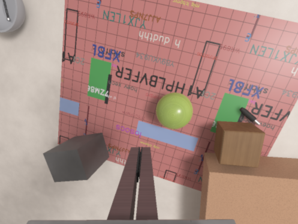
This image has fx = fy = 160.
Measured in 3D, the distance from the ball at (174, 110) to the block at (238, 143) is 10.0 centimeters.
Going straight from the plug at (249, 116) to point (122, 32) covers 24.2 centimeters.
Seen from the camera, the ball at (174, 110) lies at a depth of 22.0 centimeters.
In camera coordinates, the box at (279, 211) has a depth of 20.8 centimeters.
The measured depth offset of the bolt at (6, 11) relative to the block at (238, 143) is 8.6 centimeters.
